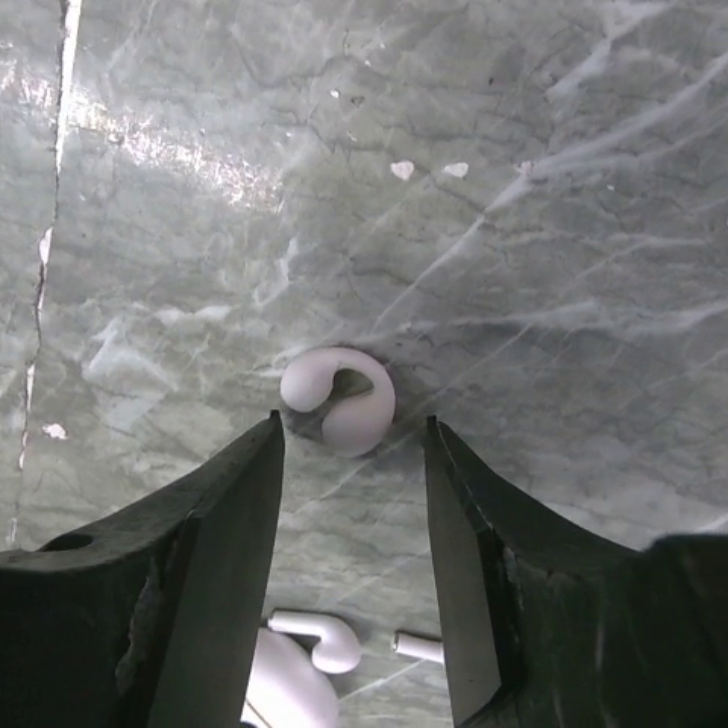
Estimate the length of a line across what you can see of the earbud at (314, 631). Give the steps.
Physical size ~ 2.7 cm
Edge pixels: (290, 611), (355, 666)
Size in pixels = sqrt((355 - 290)**2 + (666 - 611)**2) = 85 px
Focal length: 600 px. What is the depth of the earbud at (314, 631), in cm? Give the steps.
Depth = focal length * physical size / size in pixels = 600 * 2.7 / 85 = 19.1 cm
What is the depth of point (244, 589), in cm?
10.9
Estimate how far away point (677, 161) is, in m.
0.114
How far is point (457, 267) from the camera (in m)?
0.130
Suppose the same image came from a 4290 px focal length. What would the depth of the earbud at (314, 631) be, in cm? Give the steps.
Depth = focal length * physical size / size in pixels = 4290 * 2.7 / 85 = 136.3 cm
